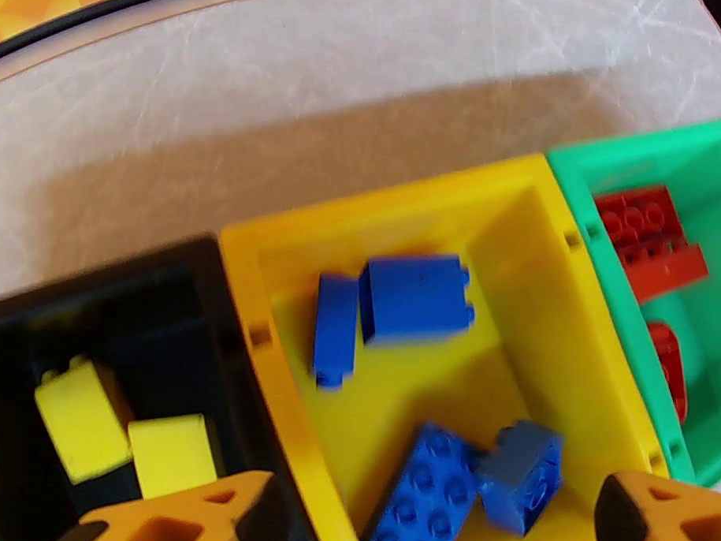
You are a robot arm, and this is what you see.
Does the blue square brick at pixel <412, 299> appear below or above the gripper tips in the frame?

above

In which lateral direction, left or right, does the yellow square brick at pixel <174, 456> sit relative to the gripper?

left

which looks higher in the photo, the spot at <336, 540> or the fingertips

the fingertips

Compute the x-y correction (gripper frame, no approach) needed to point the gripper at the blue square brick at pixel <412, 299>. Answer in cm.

0.3 centimeters right, then 3.6 centimeters down

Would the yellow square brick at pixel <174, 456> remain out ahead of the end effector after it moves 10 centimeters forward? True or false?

false

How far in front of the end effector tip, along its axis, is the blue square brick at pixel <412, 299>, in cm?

~11.2 centimeters

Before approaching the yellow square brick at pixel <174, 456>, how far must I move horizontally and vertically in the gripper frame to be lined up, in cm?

8.6 centimeters left, then 6.5 centimeters down

